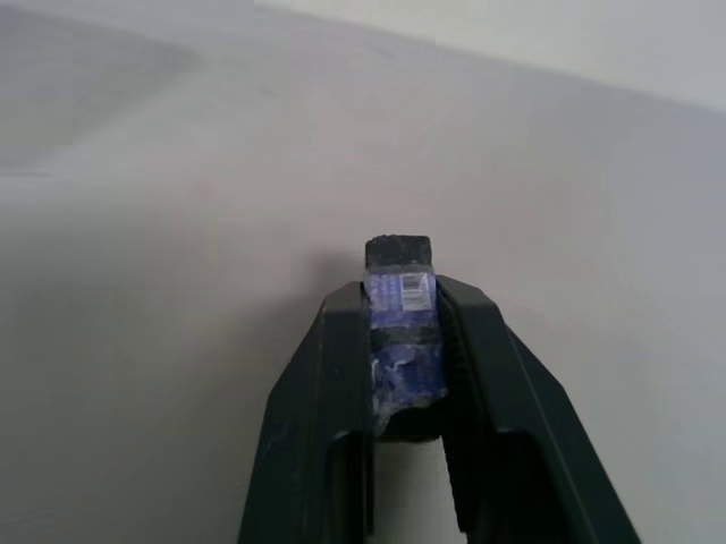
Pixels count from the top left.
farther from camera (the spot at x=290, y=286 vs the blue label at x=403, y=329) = spot at x=290, y=286
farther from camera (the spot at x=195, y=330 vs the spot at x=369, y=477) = spot at x=195, y=330
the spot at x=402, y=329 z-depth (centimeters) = 8.2
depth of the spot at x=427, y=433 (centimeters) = 7.5
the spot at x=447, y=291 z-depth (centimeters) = 8.4
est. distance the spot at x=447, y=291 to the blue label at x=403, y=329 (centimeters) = 1.1
